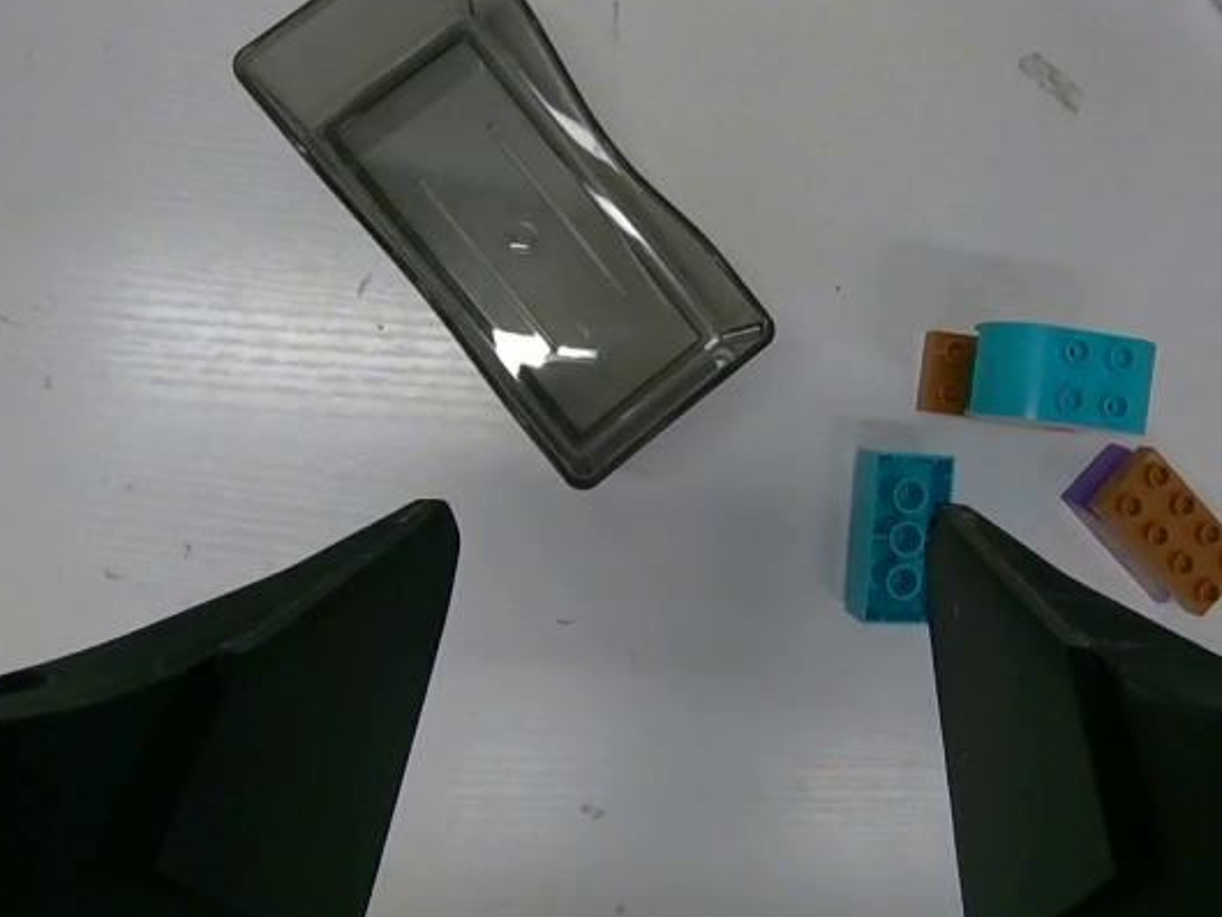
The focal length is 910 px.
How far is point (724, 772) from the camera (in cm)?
34.8
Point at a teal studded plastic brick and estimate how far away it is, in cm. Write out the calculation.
Pixel: (897, 486)
Opposite edges: (891, 619), (905, 455)
Apparent size = √((905 - 891)² + (619 - 455)²) = 165 px
True size ≈ 6.1 cm
Depth = focal length · true size / apparent size = 910 · 6.1 / 165 = 33.6 cm
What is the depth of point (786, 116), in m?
0.344
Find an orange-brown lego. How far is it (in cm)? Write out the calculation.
Pixel: (1153, 509)
Opposite edges: (1139, 559), (1201, 504)
Apparent size = √((1201 - 1139)² + (559 - 504)²) = 83 px
True size ≈ 3.2 cm
Depth = focal length · true size / apparent size = 910 · 3.2 / 83 = 35.1 cm
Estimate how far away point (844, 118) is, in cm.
34.8
